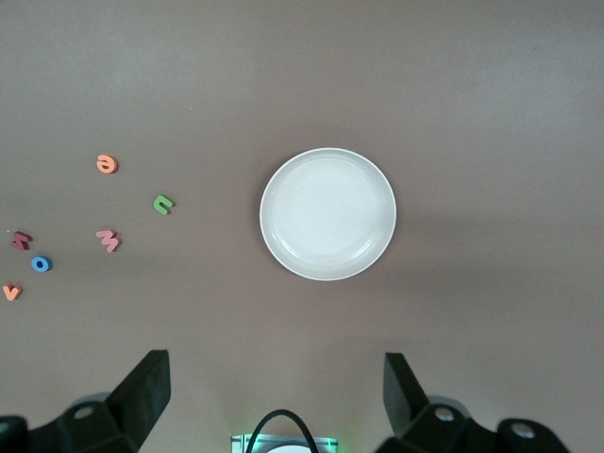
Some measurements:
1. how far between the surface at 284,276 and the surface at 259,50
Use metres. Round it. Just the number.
0.33
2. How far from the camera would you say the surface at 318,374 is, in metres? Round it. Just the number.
0.63
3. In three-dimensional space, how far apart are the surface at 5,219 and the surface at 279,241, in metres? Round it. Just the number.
0.42
